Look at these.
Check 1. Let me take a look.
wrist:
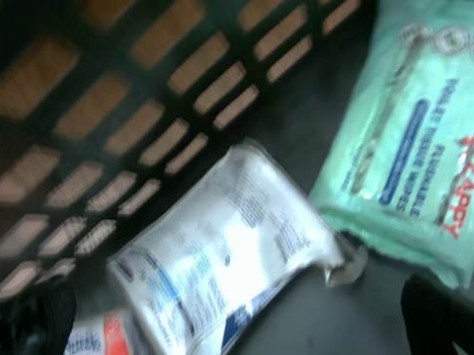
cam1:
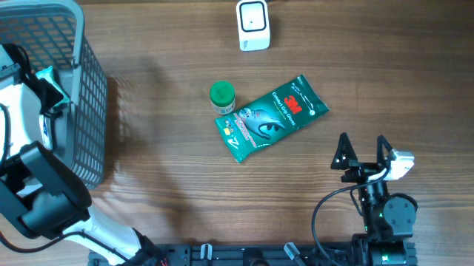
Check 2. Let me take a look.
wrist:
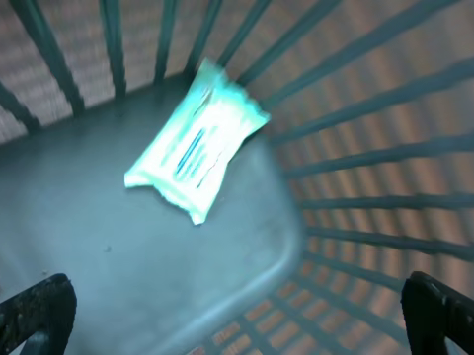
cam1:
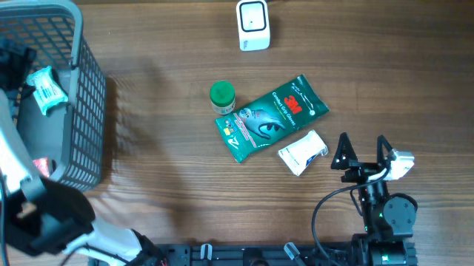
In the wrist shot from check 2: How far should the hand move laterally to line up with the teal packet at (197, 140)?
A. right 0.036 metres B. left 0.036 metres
B
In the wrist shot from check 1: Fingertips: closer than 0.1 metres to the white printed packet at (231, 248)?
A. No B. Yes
B
